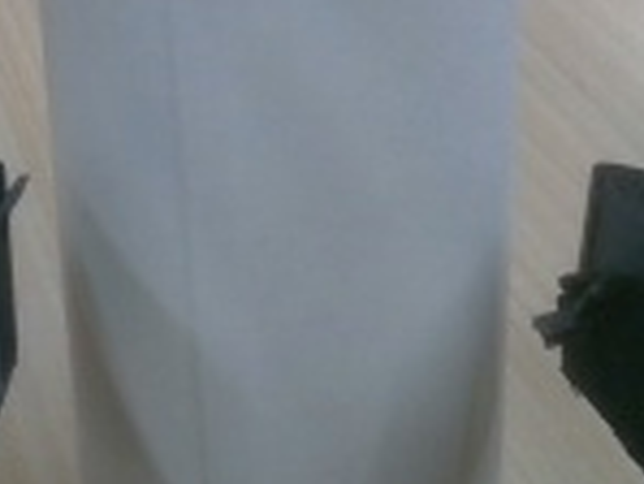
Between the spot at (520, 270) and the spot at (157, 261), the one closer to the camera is the spot at (157, 261).
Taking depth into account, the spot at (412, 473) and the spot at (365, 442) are 0.7 cm apart.
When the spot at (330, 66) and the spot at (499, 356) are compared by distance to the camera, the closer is the spot at (330, 66).
